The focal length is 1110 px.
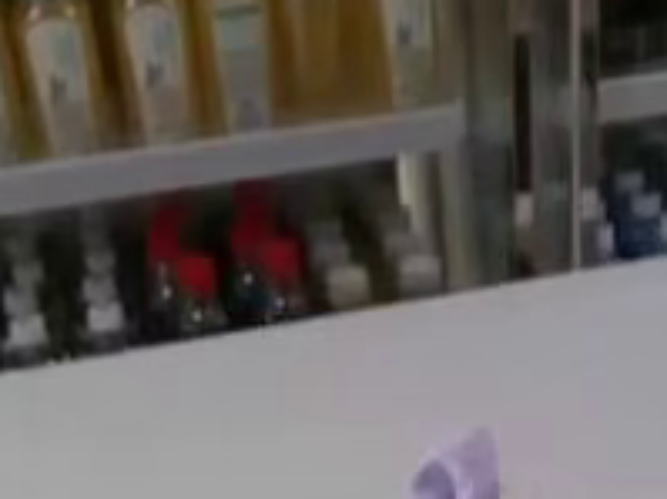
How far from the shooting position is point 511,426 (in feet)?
1.191

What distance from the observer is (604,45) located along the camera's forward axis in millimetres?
1022

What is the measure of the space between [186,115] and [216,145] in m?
0.038

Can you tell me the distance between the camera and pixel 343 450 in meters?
0.359

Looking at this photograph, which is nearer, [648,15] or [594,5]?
[594,5]

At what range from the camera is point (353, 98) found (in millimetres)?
985

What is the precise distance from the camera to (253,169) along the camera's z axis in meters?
0.951

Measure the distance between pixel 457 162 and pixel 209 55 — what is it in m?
0.250

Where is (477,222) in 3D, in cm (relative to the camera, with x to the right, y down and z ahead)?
(13.3, -2.4, 100.7)

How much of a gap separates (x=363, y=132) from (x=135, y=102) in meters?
0.193

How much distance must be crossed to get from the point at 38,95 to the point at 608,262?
0.550m

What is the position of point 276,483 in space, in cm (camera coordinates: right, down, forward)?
(-1.7, 7.4, 34.6)

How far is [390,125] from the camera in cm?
96.3

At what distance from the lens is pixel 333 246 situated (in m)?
1.102

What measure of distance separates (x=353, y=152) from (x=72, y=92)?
0.238 meters

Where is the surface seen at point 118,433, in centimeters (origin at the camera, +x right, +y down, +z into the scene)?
(-7.3, 6.3, 38.1)

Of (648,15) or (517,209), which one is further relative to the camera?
(648,15)

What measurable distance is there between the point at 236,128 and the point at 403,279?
8.36 inches

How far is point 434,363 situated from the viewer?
0.407m

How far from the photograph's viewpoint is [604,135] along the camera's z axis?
126.9 centimetres
